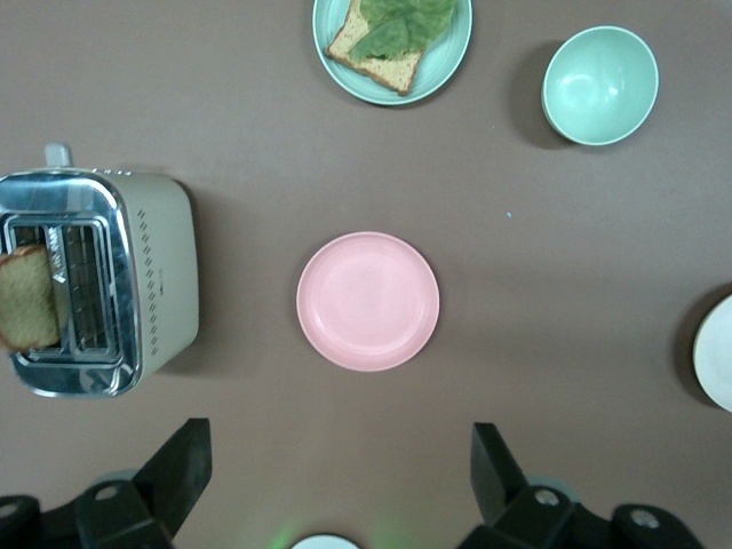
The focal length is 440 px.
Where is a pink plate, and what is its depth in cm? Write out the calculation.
Location: (366, 302)
Edge pixels: (296, 302), (439, 302)
Size in pixels = 439 − 296 = 143 px
True size ≈ 20.4 cm
Depth = focal length × true size / size in pixels = 440 × 20.4 / 143 = 62.8 cm
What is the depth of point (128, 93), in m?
0.605
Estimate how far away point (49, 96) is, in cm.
61.0
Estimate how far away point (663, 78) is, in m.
0.574
